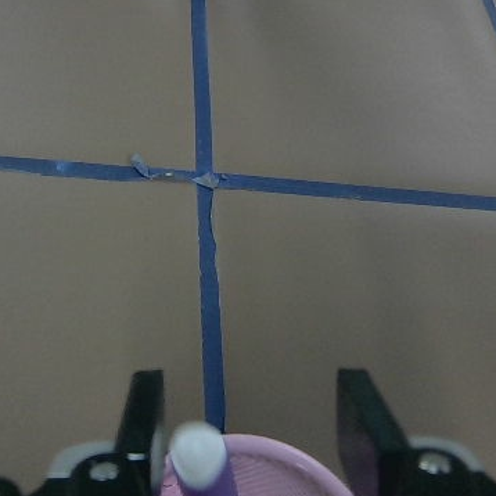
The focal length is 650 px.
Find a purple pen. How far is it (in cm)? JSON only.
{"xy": [198, 453], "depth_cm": 21.8}
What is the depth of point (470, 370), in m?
0.329
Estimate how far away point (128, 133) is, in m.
0.347
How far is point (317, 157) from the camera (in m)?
0.369
